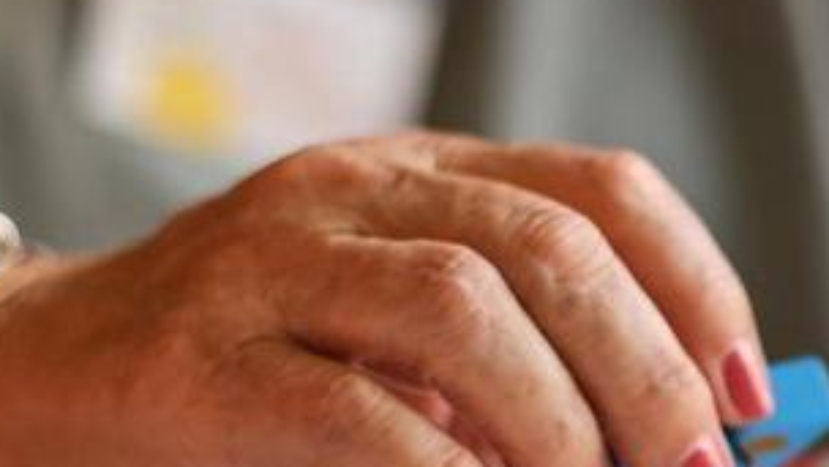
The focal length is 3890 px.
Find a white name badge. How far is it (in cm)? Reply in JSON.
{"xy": [244, 34], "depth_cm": 110.5}
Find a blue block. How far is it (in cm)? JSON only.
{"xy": [781, 427], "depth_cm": 70.9}
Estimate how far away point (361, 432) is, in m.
0.68
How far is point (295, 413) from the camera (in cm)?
68.5
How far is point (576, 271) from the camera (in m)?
0.69
